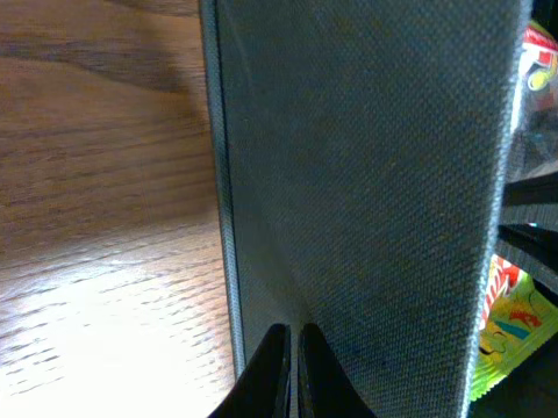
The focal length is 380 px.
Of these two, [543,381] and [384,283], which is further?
[543,381]

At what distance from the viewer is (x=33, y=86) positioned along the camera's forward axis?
0.085 m

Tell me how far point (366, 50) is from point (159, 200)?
0.240 ft

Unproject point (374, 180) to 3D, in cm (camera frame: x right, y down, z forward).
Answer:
(1.5, -0.5, 6.0)

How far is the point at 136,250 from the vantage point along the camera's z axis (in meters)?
0.108

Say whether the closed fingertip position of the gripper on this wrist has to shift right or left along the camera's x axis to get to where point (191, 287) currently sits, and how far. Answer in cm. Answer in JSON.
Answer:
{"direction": "left", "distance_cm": 3.0}

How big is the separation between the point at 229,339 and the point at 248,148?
0.246ft

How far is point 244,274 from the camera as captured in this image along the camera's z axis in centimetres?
11.6

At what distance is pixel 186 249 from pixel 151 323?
25 mm

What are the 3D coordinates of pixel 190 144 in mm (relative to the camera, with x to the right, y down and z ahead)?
(-25, -18, 108)

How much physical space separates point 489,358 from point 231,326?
119 mm

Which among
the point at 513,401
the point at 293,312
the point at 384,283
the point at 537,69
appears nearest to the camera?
the point at 384,283

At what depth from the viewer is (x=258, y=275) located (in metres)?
0.105

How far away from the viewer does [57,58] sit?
0.086 m

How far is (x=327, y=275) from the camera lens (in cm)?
7.7

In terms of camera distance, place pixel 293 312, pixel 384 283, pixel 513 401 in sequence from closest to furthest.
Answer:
pixel 384 283
pixel 293 312
pixel 513 401

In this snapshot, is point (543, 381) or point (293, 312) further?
point (543, 381)

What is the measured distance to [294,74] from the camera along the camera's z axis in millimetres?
69

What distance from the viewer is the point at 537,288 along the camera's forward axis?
0.640ft

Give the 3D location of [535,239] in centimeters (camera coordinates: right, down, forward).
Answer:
(10.2, 1.2, 14.5)

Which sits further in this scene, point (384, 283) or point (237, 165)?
point (237, 165)

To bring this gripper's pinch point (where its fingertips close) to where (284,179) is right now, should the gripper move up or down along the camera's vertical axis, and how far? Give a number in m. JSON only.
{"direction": "up", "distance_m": 0.040}

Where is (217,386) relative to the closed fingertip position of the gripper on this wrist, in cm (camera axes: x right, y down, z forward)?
(-2.4, 3.0, 4.2)

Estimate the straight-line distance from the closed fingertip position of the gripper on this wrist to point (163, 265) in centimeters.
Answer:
4.4

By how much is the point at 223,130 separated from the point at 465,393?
82mm

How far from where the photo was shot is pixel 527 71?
0.128 metres

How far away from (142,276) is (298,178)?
0.061 meters
